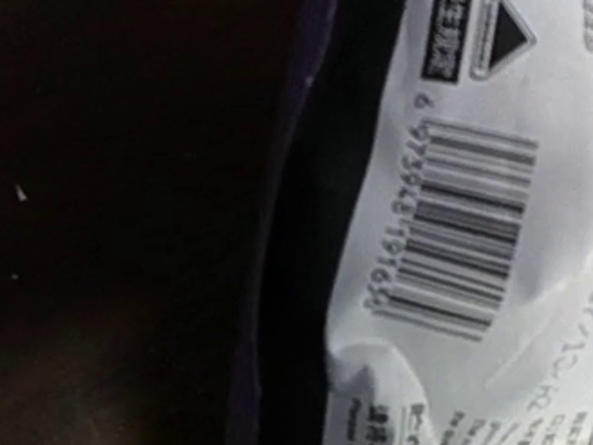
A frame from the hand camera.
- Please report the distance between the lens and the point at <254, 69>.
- 16.5 centimetres
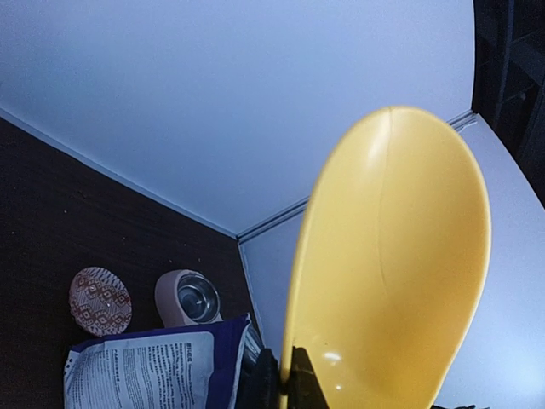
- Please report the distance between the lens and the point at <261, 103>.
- 59.6 centimetres
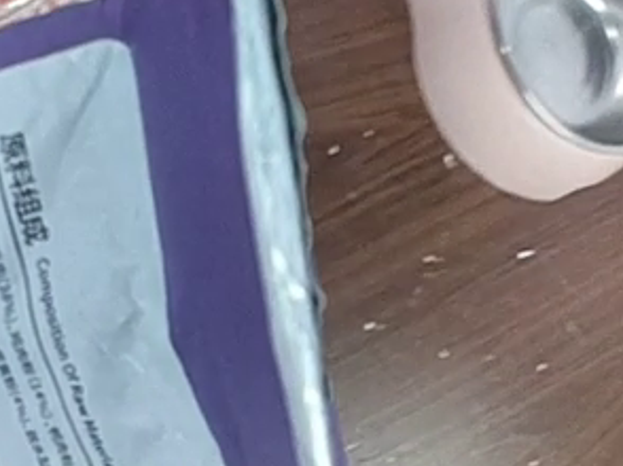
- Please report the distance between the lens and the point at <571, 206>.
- 40.6 centimetres
